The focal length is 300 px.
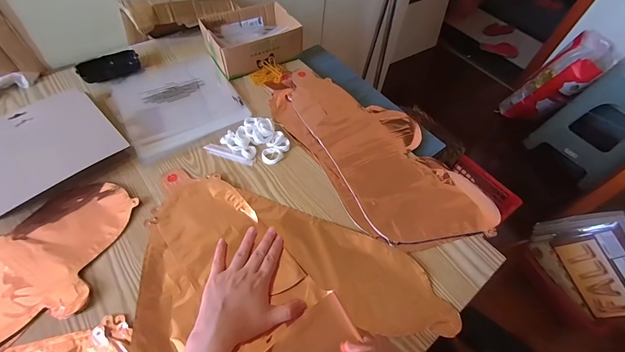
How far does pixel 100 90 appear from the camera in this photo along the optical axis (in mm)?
581

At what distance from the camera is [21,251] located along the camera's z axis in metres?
0.402

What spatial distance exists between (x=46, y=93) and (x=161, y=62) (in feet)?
0.711

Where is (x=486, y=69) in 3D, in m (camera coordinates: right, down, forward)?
(1.190, -0.730, 2.036)

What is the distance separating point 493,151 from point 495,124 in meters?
0.185

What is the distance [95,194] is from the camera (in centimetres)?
45.7

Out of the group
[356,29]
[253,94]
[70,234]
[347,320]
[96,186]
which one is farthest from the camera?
[356,29]

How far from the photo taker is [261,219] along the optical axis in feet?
1.473

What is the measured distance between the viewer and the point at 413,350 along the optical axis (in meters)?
0.366

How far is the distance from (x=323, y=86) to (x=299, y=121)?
101 mm

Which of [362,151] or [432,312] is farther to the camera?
[362,151]

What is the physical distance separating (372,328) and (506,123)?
6.175 feet

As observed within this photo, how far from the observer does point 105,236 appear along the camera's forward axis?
16.58 inches

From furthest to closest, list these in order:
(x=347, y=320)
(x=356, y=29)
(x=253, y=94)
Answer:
(x=356, y=29)
(x=253, y=94)
(x=347, y=320)

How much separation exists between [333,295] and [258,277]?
0.098m

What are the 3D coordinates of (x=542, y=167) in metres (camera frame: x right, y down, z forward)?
(1.312, -0.049, 1.700)

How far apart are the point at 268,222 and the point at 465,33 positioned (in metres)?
2.401

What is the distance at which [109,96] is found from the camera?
0.575 meters

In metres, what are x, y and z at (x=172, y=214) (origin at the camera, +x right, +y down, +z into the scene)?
(-0.210, 0.057, 0.447)

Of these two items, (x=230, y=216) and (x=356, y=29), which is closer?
(x=230, y=216)

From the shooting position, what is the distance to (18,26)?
54.3 cm

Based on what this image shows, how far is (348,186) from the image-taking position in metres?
0.491

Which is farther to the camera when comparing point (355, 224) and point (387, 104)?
point (387, 104)
